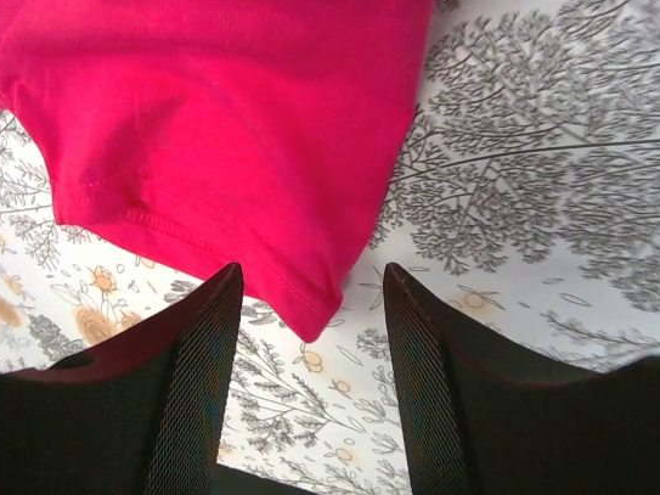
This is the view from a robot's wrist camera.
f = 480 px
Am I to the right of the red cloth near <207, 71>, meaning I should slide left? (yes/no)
yes

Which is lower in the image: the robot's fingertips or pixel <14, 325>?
pixel <14, 325>

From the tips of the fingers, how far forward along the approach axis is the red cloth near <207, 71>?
about 2.3 inches

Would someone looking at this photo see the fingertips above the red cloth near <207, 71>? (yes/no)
no

